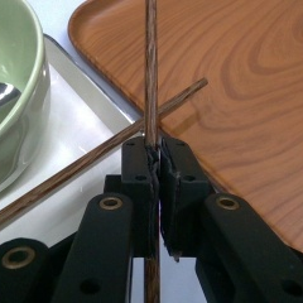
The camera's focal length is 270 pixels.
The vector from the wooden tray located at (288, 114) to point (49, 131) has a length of 14.3 cm.
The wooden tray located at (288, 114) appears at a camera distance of 16.9 cm.
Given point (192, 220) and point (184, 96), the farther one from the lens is point (184, 96).
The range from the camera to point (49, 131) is 16.1 cm.
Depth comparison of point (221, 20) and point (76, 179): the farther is point (221, 20).
